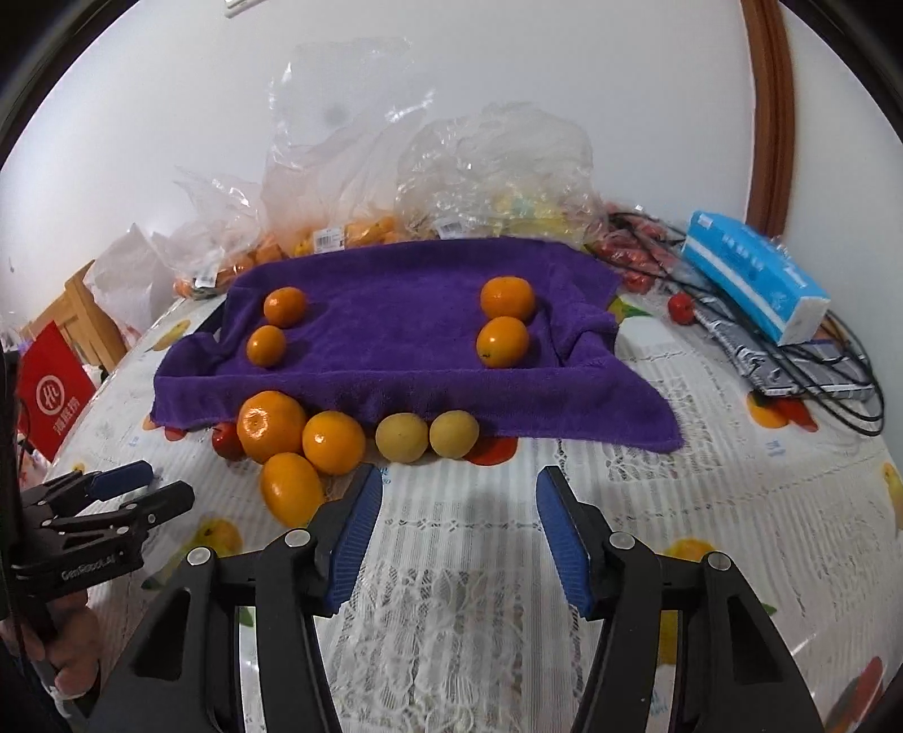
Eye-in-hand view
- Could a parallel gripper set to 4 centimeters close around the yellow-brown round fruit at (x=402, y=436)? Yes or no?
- Yes.
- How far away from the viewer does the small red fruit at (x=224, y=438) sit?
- 18.0 centimeters.
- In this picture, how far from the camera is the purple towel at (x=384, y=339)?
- 25.8 centimeters.
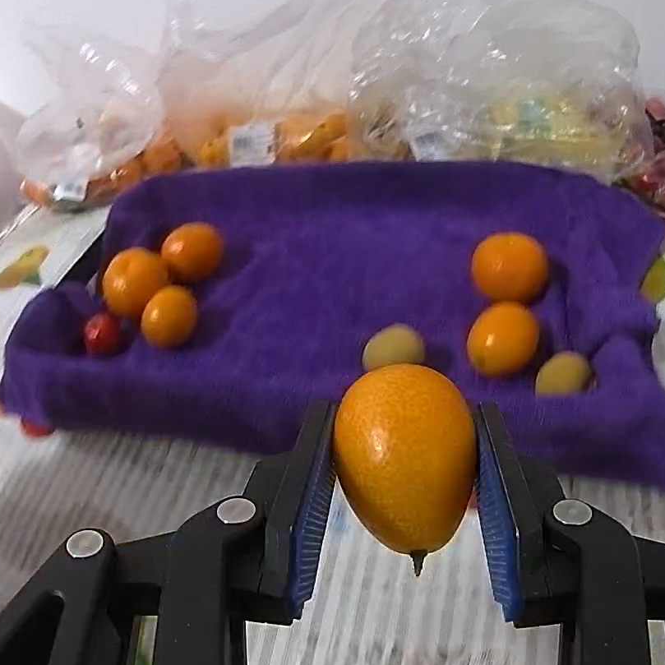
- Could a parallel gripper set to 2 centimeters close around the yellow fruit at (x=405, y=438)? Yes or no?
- No.
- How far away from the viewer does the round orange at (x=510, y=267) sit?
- 26.0 centimeters.
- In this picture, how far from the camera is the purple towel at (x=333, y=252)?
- 32.6 centimeters.
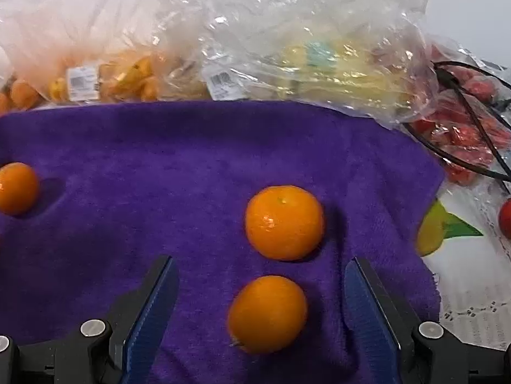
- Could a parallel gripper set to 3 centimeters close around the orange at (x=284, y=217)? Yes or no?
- No.
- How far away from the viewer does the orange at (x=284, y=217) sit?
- 16.6 centimeters.
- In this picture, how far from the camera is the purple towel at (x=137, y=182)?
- 23.1 centimeters.
